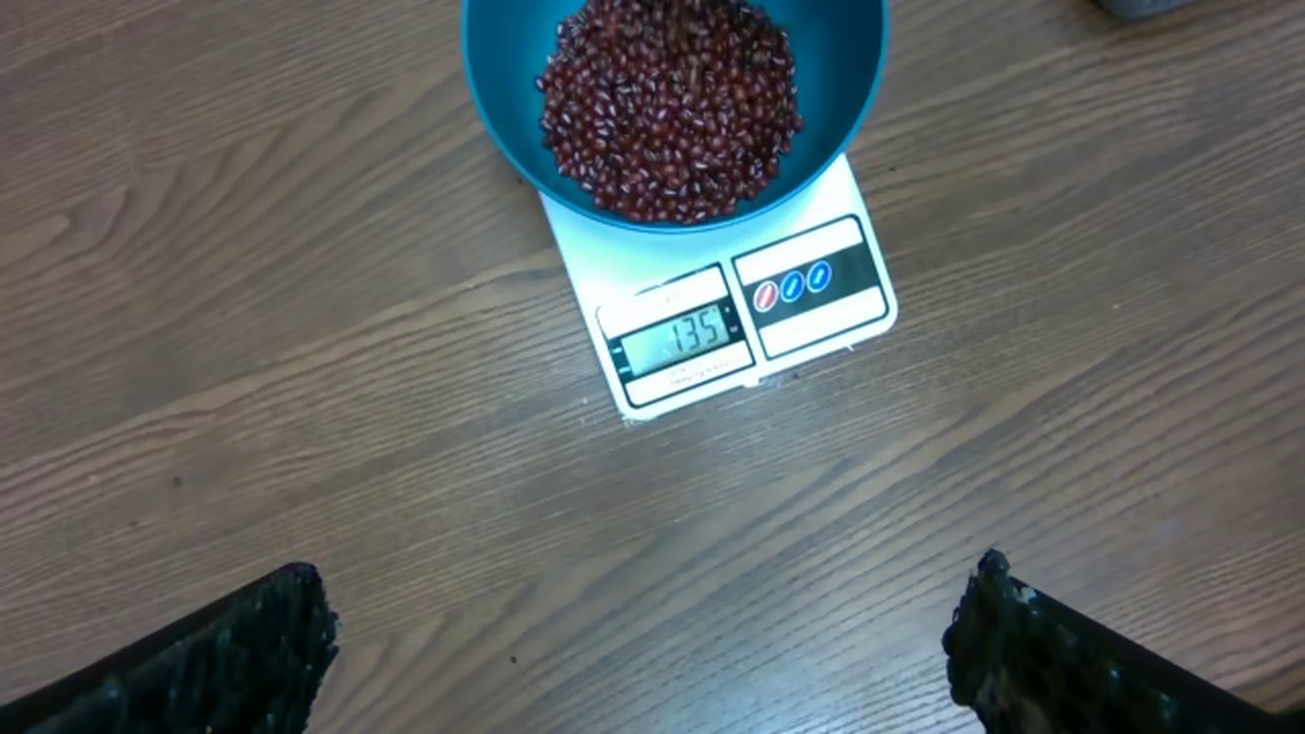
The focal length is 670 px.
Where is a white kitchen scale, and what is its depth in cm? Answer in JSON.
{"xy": [722, 304], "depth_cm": 33.7}
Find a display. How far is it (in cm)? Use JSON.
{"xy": [690, 335], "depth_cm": 33.8}
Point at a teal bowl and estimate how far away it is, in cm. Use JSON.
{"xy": [837, 29], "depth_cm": 29.2}
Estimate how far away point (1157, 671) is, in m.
0.07
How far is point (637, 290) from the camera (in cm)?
33.7
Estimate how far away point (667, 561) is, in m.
0.35
